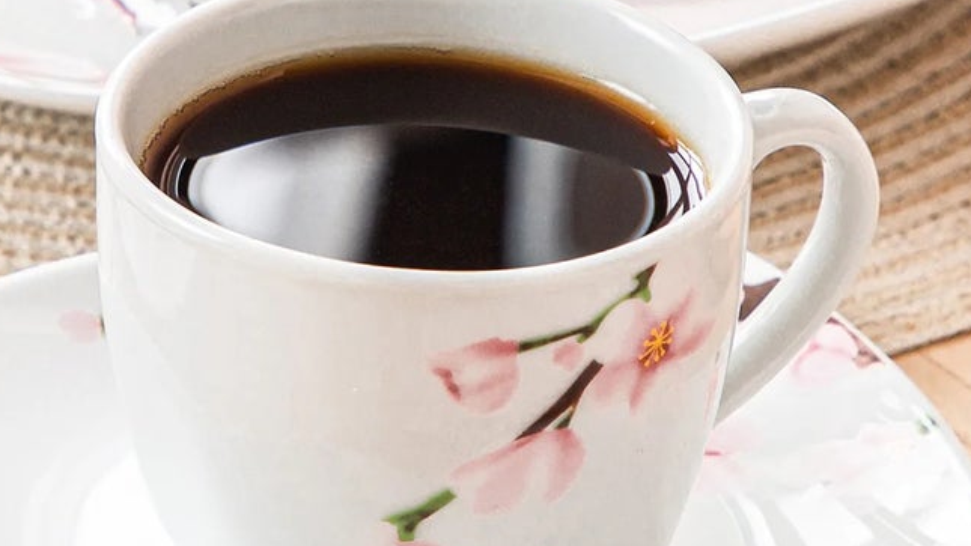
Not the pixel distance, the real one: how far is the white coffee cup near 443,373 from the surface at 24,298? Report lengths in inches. Approximately 3.6 in.
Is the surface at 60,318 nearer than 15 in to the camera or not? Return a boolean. False
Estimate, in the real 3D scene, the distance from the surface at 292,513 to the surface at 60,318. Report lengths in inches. Approximately 2.8 in.
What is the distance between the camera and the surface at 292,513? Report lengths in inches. Approximately 19.7 in.
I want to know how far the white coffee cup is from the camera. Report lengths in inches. Approximately 19.2 in.
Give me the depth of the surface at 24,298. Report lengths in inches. Approximately 22.1 in.
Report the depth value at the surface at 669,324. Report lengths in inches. Approximately 19.5 in.
